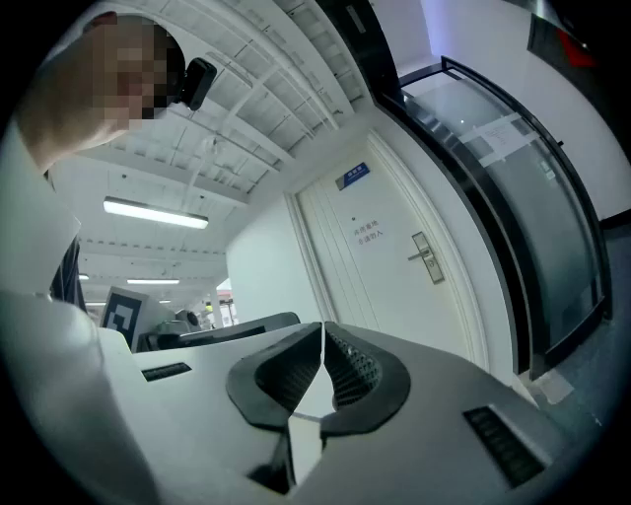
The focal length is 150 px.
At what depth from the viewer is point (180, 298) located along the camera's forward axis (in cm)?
300.4

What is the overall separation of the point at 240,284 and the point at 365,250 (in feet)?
5.011

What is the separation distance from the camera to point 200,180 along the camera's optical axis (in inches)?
54.82

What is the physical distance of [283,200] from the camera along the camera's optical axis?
1.489 meters

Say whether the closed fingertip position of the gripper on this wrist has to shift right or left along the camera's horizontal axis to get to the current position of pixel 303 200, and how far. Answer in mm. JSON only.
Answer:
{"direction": "left", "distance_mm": 125}

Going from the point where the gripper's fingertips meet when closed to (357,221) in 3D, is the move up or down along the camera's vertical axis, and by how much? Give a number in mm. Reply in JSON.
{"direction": "up", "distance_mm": 263}

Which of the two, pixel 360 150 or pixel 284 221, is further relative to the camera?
pixel 284 221

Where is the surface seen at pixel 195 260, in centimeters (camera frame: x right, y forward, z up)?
(-252.1, 259.4, -22.7)

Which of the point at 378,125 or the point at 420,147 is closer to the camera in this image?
the point at 420,147

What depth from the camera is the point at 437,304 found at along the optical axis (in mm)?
706

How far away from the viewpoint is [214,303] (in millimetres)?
3095

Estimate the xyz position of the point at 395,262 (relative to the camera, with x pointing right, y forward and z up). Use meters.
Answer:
(0.502, 0.884, -0.082)

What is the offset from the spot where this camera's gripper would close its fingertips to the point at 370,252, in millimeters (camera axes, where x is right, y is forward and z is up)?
(370, 878, 39)

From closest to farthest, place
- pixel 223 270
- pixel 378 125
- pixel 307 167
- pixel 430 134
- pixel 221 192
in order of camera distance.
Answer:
1. pixel 430 134
2. pixel 378 125
3. pixel 307 167
4. pixel 221 192
5. pixel 223 270

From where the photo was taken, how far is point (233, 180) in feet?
5.485

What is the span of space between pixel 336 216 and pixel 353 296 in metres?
0.622

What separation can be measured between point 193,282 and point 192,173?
311.7 centimetres

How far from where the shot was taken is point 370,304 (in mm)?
930

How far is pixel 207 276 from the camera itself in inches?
134.16

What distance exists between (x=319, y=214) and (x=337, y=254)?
15.38 inches

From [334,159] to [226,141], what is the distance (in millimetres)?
1108

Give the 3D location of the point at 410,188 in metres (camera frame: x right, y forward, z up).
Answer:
(0.613, 0.843, 0.400)

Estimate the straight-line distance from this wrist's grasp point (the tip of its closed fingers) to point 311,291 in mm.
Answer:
1049

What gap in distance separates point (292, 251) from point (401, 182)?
1.020 metres

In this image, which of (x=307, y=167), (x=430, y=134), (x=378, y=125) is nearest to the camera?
(x=430, y=134)

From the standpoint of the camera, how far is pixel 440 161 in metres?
0.730
